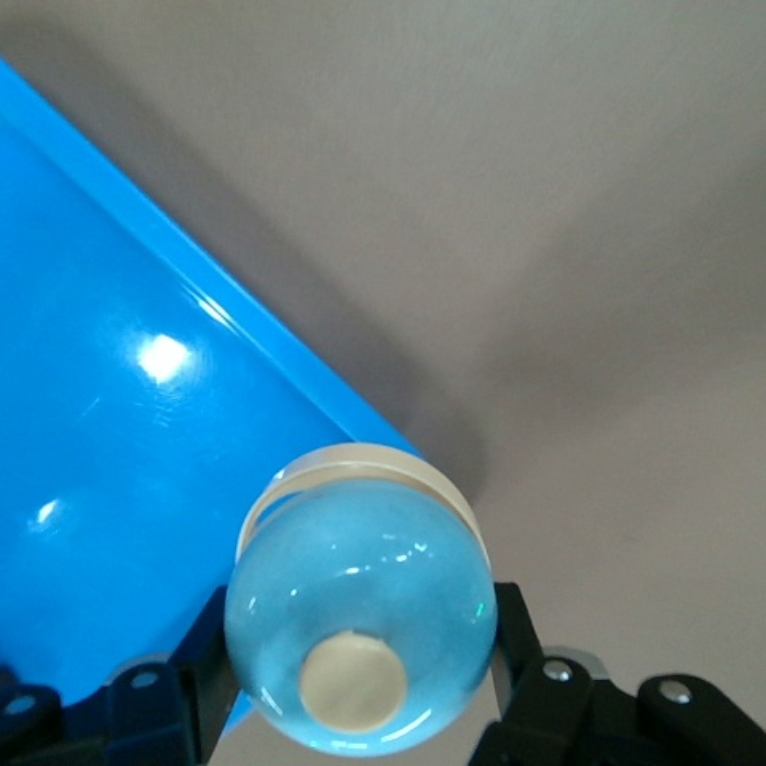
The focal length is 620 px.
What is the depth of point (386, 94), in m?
0.222
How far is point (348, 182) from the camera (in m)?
0.231
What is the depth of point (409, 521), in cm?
12.1
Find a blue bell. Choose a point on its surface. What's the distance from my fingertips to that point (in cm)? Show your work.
Where the fingertips would meet: at (366, 610), depth ~ 16.4 cm
Blue bell: at (363, 615), depth ~ 11.2 cm
Ahead = object depth - fingertip depth = 11.2 - 16.4 = -5.2 cm
Right of the fingertips ~ 0.3 cm
Down from the fingertips ~ -1.8 cm
Total distance = sqrt(ahead**2 + right**2 + down**2) = sqrt((-5.2)**2 + 0.3**2 + (-1.8)**2) = 5.5 cm
